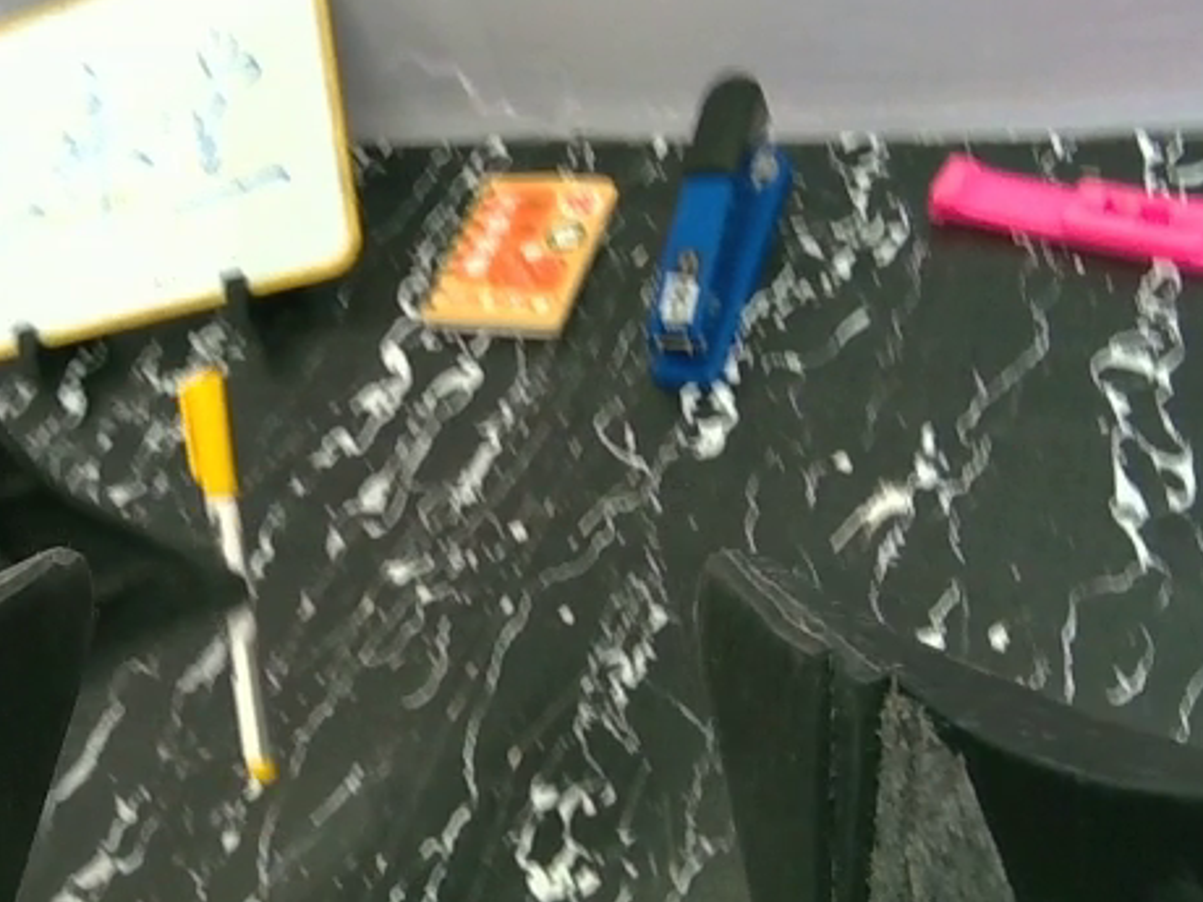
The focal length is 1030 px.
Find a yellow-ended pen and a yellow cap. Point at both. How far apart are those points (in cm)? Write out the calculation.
Yellow-ended pen: at (205, 390), depth ≈ 33.7 cm
Yellow cap: at (213, 464), depth ≈ 33.5 cm
Gap across the image ≈ 2.4 cm
Depth gap = 33.7 − 33.5 = 0.2 cm
Straight-line distance = √(gap across the image² + depth gap²) = √(2.4² + 0.2²) = 2.4 cm
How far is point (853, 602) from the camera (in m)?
0.374
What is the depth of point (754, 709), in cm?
12.3
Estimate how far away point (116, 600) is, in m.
0.313
